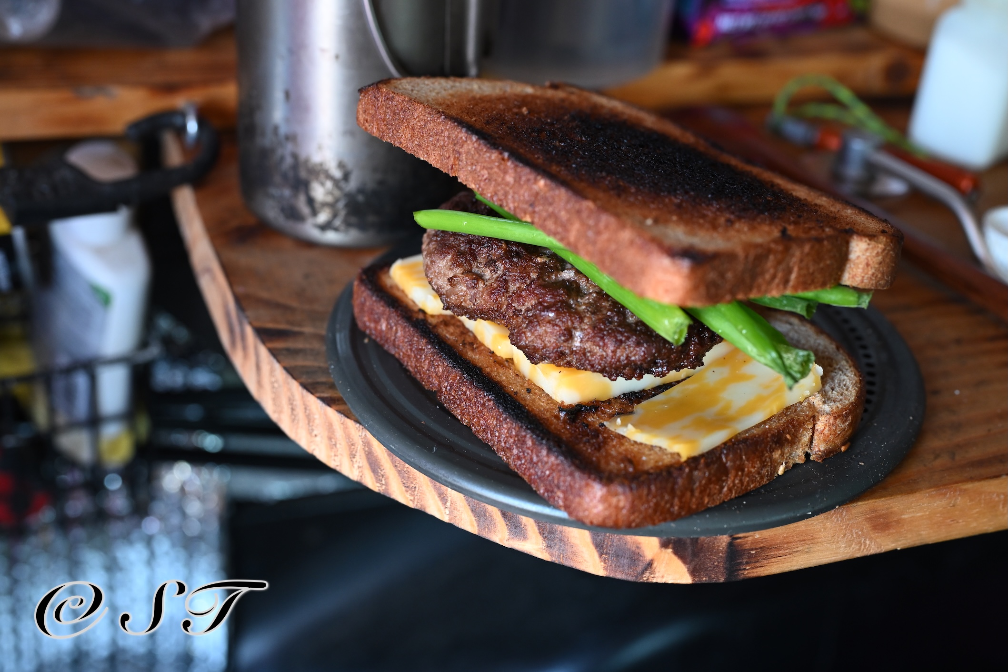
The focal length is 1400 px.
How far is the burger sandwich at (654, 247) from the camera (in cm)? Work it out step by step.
Opposite edges: (353, 285), (889, 285)
Actual size ≈ 14.9 cm
Size in pixels = 889 - 353 = 536 px
Distance = focal length × actual size / size in pixels = 1400 × 14.9 / 536 = 38.9 cm
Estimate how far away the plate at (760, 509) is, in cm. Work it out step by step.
Opposite edges: (334, 382), (925, 405)
Actual size ≈ 17.7 cm
Size in pixels = √((925 - 334)² + (405 - 382)²) = 591 px
Distance = focal length × actual size / size in pixels = 1400 × 17.7 / 591 = 41.9 cm
